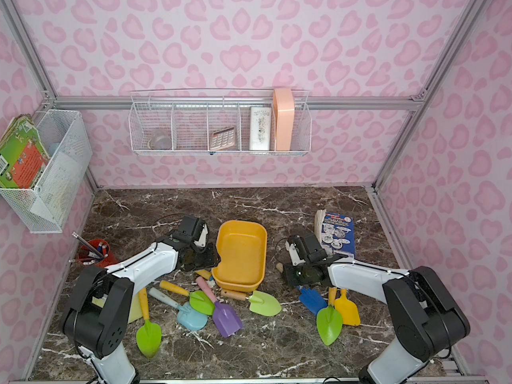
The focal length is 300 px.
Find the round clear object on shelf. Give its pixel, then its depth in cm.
(158, 142), 94.8 cm
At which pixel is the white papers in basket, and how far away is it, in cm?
(61, 173), 87.4 cm
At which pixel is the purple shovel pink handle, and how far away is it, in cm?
(227, 321), 86.8 cm
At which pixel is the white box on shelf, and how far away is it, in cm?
(260, 117), 93.5 cm
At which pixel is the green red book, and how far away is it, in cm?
(18, 159), 73.2 cm
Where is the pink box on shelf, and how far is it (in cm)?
(283, 101), 83.3 cm
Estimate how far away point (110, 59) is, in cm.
88.8
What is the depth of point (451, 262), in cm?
90.2
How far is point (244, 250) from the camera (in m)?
1.037
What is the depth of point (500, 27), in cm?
73.4
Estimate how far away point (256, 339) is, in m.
0.849
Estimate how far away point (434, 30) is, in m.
0.835
